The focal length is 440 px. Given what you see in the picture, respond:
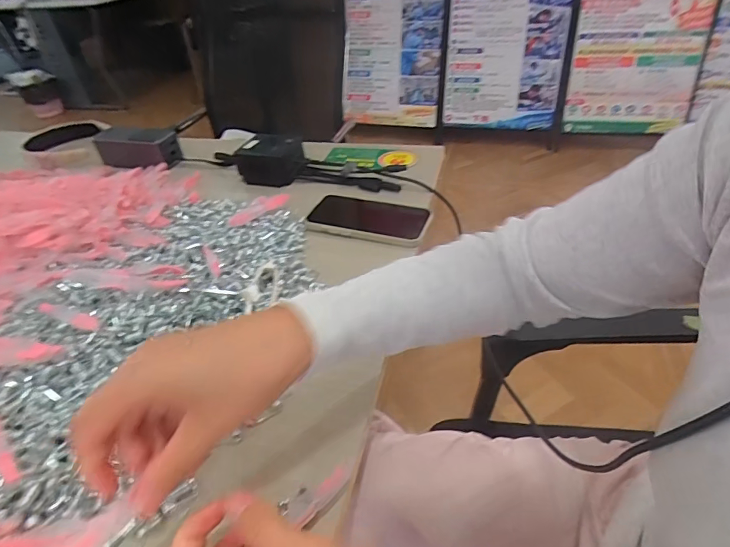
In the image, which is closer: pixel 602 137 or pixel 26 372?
pixel 26 372

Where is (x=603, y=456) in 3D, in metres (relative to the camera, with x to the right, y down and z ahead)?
(0.249, 0.191, 0.451)

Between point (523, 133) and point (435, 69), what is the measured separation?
544mm

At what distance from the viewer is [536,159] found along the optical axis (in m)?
2.102

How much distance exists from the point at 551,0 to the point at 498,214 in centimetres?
99.7

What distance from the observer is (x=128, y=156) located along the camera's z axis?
701 mm

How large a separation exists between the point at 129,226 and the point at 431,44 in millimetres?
2029

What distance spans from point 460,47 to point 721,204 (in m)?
2.213

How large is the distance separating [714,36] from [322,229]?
2.328 metres

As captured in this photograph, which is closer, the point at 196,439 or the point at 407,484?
the point at 196,439

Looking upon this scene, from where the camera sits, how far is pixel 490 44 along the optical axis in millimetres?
2041

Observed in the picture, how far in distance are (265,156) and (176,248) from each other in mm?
190

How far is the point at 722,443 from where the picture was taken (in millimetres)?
190

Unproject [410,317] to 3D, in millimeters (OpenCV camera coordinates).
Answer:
(28, 27, 265)

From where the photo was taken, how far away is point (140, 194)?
607 millimetres

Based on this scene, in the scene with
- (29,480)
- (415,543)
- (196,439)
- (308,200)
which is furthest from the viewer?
(308,200)

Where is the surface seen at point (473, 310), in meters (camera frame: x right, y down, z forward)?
(0.076, 0.026, 0.304)

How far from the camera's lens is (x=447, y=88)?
215.0 centimetres

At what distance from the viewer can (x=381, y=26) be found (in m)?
2.270

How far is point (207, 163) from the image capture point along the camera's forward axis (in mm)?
689

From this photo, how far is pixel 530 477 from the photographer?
1.267 feet

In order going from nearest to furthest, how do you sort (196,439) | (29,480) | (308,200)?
(196,439), (29,480), (308,200)
